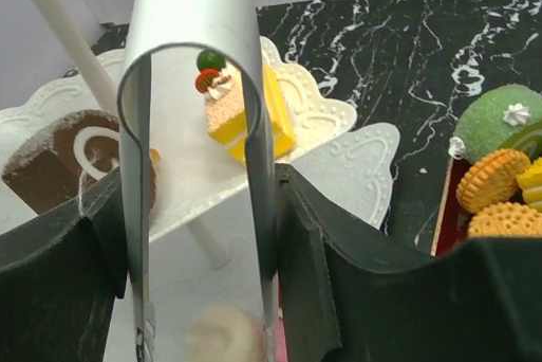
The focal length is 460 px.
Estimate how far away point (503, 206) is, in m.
0.281
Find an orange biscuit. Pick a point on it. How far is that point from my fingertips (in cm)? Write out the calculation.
Where the fingertips would meet: at (202, 174), depth ≈ 14.9 cm
Orange biscuit: at (488, 186), depth ≈ 27.4 cm
Forward = object depth - fingertip depth = 27.4 - 14.9 = 12.5 cm
Right of the fingertips ≈ 16.6 cm
Down from the fingertips ≈ 2.3 cm
Distance = √(forward² + right² + down²) = √(12.5² + 16.6² + 2.3²) = 20.9 cm
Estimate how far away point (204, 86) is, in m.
0.218
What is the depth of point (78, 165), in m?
0.181
